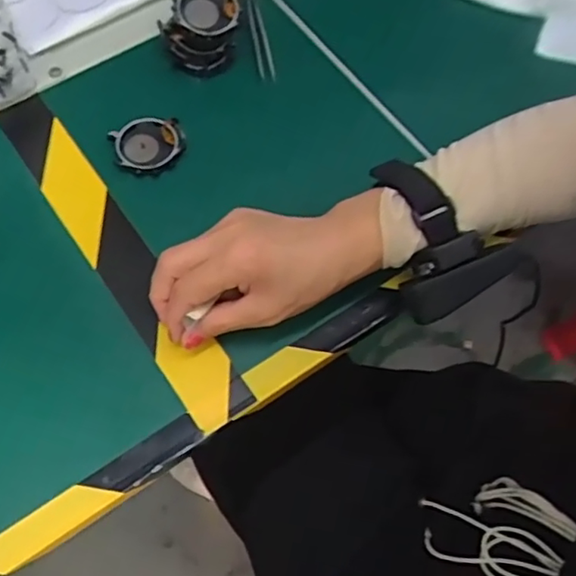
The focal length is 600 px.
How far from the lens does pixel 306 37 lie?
50.4 cm

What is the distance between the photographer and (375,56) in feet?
1.736

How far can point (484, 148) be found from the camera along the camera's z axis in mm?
397

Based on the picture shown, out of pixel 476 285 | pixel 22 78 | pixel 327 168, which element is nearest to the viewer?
pixel 476 285

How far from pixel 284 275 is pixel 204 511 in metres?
0.800

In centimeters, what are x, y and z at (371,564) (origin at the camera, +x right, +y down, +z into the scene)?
(6.8, 22.8, 49.5)

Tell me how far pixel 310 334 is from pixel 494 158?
16.1cm

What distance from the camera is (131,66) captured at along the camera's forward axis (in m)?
0.489

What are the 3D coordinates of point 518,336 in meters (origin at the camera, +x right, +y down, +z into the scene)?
(0.393, 0.083, 1.050)

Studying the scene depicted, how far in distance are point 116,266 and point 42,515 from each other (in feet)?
0.529

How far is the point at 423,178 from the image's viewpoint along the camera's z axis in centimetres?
38.4

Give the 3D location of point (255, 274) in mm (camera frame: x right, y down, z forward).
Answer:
(-19, -8, 340)

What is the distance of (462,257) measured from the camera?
365mm

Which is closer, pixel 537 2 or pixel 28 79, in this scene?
pixel 28 79

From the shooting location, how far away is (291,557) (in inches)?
19.80

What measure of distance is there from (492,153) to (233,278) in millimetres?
186

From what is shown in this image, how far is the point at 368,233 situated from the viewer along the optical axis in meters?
0.367

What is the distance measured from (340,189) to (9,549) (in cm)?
45.4

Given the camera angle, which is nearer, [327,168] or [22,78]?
[22,78]

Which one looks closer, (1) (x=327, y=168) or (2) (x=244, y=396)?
(2) (x=244, y=396)

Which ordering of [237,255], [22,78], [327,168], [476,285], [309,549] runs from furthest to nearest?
1. [327,168]
2. [309,549]
3. [22,78]
4. [476,285]
5. [237,255]

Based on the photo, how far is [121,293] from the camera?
39.1cm

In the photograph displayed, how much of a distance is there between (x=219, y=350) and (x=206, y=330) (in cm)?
2.3
